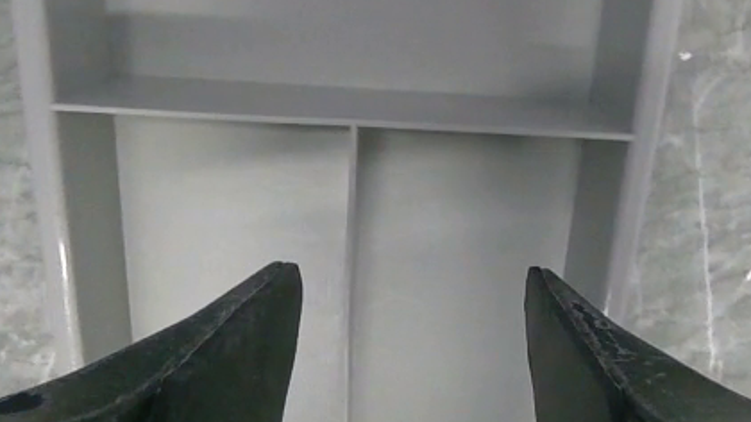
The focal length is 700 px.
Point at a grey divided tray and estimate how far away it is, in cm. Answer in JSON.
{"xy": [347, 15], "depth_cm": 18.5}
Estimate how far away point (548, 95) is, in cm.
19.7
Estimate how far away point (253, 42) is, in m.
0.185
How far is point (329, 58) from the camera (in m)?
0.188
